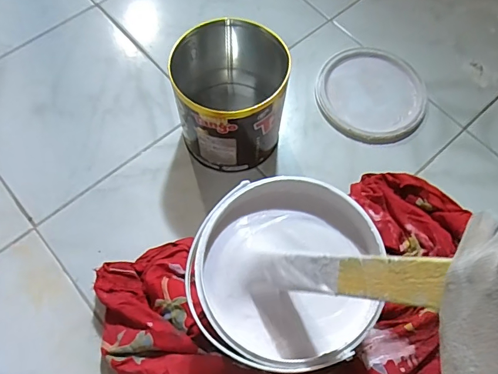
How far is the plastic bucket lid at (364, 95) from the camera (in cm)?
69.3
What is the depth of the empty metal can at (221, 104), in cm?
58.5
